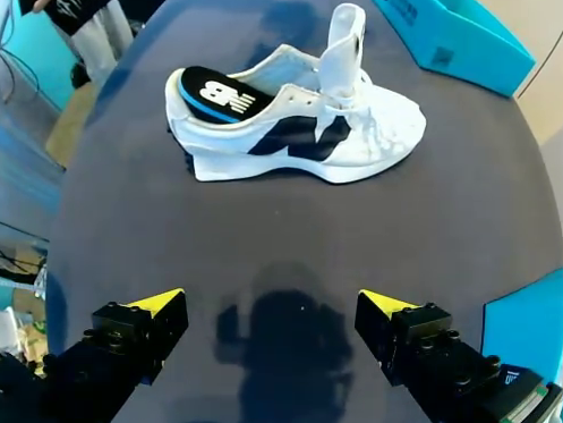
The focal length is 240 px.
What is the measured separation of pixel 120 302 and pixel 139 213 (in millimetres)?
114

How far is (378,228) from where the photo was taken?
0.25 meters

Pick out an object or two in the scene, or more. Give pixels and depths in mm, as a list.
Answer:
- shoe (296,121): 195 mm

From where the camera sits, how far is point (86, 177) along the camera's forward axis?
0.28 meters

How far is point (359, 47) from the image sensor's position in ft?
0.43

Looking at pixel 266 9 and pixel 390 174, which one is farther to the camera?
pixel 266 9

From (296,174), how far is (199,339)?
21.2cm

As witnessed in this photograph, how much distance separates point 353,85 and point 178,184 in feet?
0.73

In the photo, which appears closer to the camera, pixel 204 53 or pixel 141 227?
pixel 141 227

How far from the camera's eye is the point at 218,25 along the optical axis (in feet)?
1.28

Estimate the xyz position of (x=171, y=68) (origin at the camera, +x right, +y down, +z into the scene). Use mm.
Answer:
(-199, -261, 345)

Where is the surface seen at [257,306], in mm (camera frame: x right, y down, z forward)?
(-23, 96, 225)

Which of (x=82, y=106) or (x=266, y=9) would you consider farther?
(x=82, y=106)

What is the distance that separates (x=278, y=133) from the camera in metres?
0.20

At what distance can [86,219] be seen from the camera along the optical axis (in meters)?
0.26

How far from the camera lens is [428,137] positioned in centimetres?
28.3

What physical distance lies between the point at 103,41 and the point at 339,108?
4.040 feet

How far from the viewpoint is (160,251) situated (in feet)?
0.80
